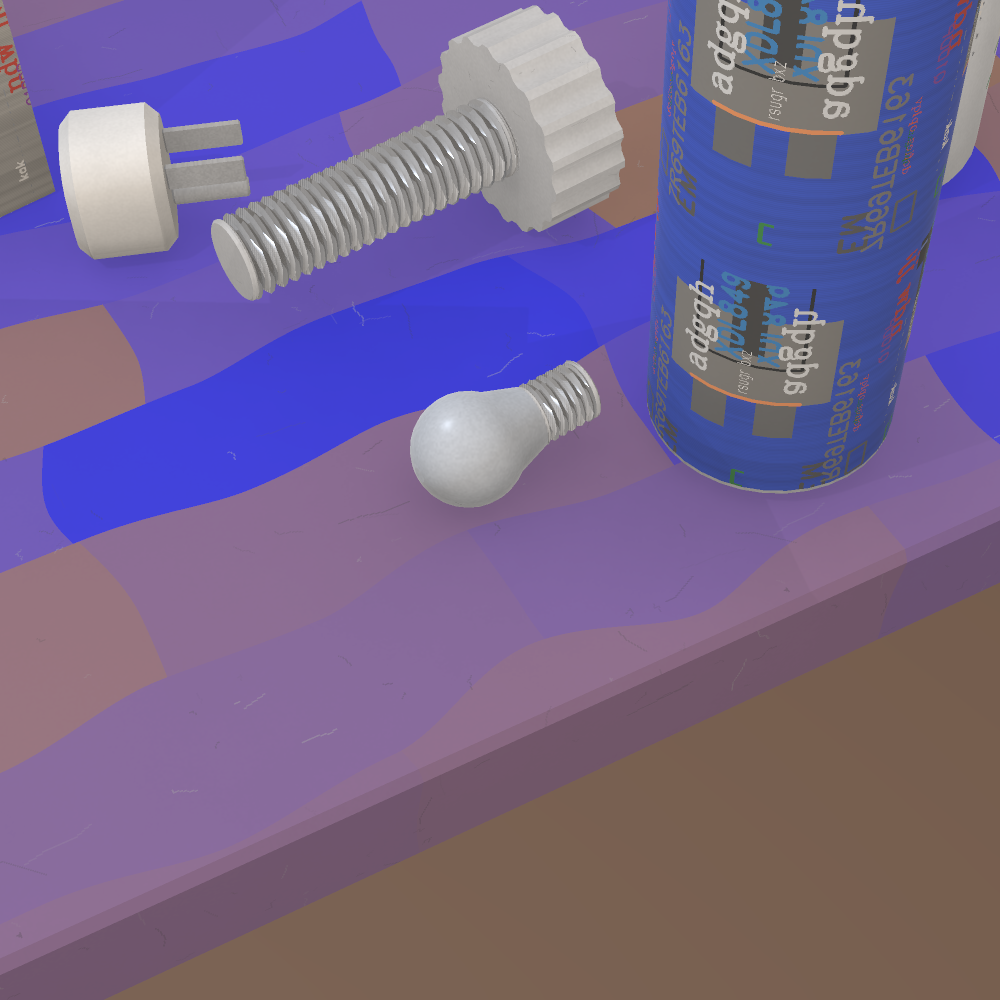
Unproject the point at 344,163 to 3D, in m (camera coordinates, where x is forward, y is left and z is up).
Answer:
(0.419, 0.035, 0.075)

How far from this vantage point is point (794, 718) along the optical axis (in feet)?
3.579

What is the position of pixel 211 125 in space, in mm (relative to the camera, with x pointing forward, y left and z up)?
(437, 67, 87)

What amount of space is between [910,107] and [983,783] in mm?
805

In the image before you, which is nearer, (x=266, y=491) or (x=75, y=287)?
(x=266, y=491)

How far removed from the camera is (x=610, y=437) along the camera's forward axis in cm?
40.8

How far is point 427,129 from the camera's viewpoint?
42.6cm

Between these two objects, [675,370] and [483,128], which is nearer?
[675,370]

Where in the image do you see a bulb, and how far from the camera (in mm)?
[497,434], 381 mm

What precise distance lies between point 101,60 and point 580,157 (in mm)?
147

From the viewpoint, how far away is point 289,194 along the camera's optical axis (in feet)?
1.346

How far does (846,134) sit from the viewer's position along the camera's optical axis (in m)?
0.317

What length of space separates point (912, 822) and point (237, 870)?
2.491ft

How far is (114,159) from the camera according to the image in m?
0.421

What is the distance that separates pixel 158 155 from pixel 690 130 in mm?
144

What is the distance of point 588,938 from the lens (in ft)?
3.310

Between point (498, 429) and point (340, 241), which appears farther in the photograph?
point (340, 241)

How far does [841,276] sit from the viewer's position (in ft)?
1.127
